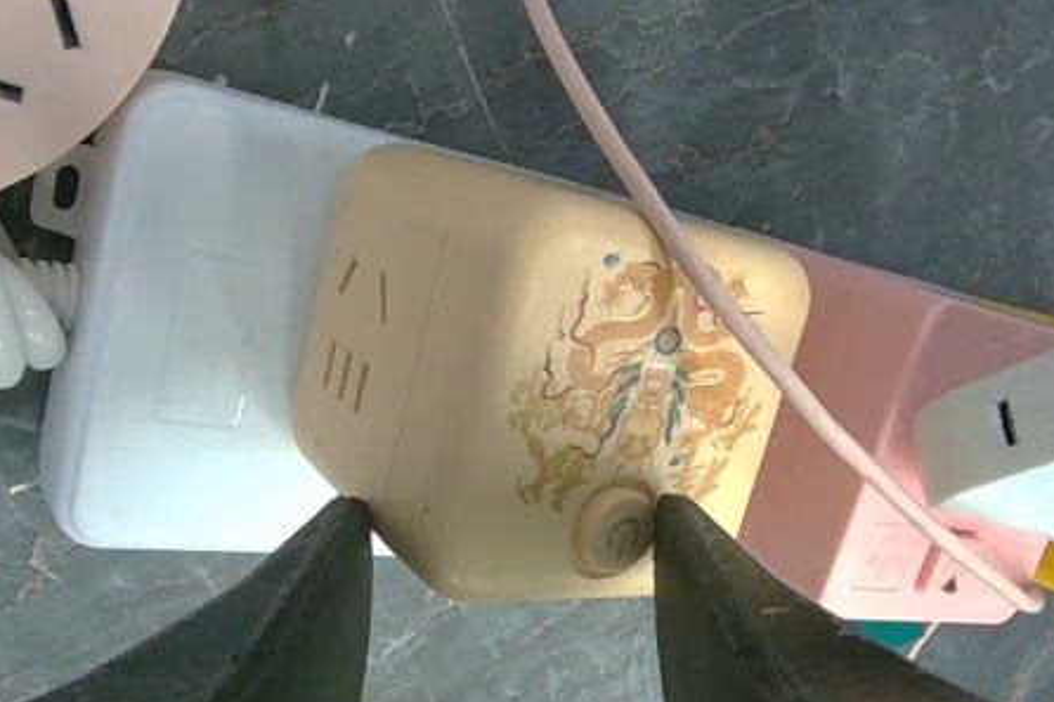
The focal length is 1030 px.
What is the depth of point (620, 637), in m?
0.28
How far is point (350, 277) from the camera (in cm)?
15.9
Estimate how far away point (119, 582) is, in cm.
20.6
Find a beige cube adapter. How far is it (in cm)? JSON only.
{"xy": [530, 388], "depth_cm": 12.9}
